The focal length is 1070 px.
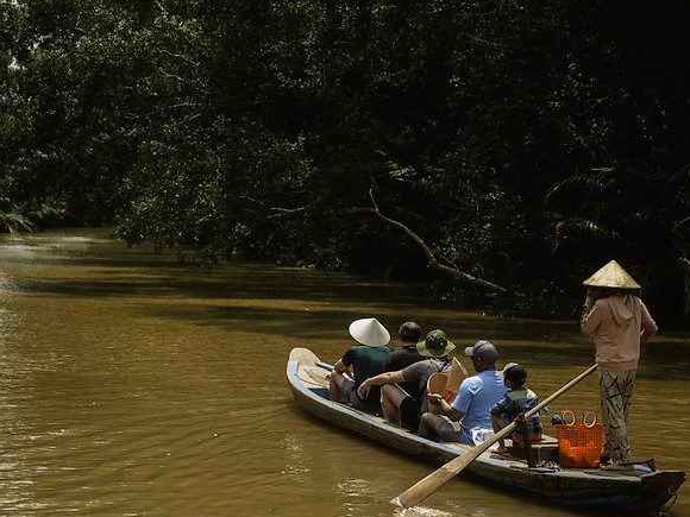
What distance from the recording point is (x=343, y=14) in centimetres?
2399

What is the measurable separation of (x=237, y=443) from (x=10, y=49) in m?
34.1

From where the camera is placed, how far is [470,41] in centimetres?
2373

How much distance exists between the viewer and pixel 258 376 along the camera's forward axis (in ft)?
46.2

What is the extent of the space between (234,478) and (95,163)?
2361 centimetres

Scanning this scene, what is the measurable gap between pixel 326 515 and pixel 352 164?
1798 cm

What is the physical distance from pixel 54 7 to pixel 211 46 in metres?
13.1

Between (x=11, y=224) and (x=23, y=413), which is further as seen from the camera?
(x=11, y=224)

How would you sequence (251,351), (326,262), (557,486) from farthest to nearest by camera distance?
1. (326,262)
2. (251,351)
3. (557,486)

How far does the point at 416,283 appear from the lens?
3248cm

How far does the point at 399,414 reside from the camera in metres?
9.84

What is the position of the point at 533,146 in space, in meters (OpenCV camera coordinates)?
(4.34, -2.57, 24.88)

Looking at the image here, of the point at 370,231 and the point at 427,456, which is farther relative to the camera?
the point at 370,231

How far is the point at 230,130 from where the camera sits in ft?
88.2

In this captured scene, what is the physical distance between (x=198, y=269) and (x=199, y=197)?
34.0 feet

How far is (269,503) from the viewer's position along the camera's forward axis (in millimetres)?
8010

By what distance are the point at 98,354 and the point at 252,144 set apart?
11447 mm

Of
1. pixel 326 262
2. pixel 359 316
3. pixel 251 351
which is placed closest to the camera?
pixel 251 351

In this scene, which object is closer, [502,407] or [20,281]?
[502,407]

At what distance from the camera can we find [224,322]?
67.2ft

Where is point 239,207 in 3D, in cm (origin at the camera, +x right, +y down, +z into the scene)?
(-262, -127, 2654)

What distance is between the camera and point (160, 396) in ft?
40.2

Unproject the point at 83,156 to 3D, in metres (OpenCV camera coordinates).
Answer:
(-7.59, -2.98, 30.92)
